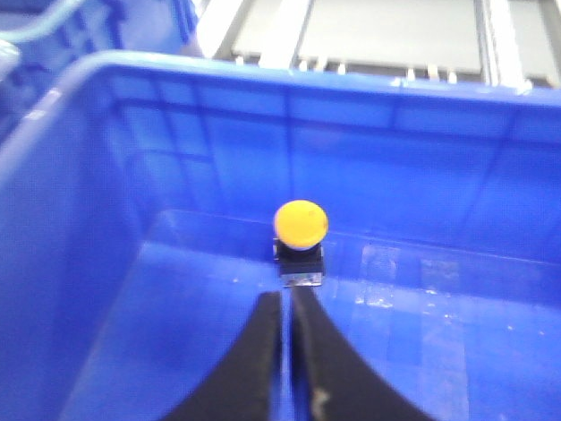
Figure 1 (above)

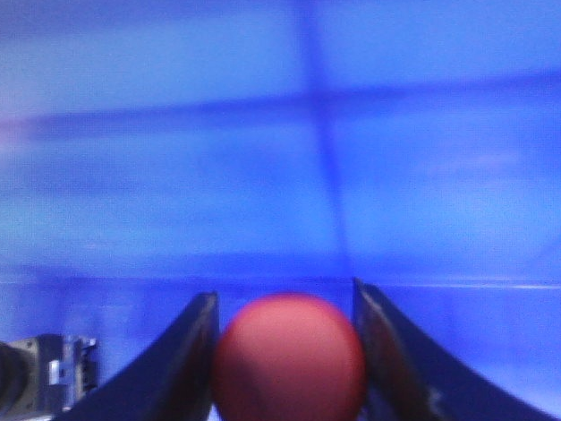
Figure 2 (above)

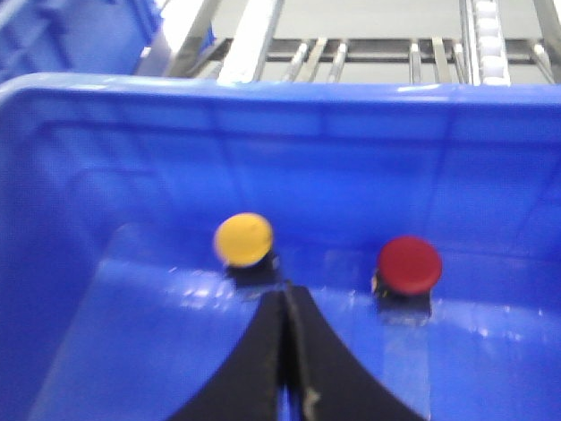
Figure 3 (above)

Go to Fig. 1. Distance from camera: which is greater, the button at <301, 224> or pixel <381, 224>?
pixel <381, 224>
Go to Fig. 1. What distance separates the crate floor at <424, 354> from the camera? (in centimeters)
roughly 31.4 cm
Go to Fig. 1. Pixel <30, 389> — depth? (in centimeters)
roughly 26.9 cm
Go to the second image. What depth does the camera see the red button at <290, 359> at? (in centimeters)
roughly 9.6 cm
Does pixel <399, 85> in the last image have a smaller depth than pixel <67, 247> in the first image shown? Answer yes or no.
yes
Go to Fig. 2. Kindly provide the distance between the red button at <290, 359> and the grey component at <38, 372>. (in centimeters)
roughly 10.1 cm
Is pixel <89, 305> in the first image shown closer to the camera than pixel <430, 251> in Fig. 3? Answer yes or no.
no
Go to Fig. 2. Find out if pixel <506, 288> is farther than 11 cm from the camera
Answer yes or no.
yes
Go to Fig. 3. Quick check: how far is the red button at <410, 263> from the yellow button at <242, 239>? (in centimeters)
roughly 10.5 cm
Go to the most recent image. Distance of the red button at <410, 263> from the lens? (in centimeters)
roughly 26.2 cm
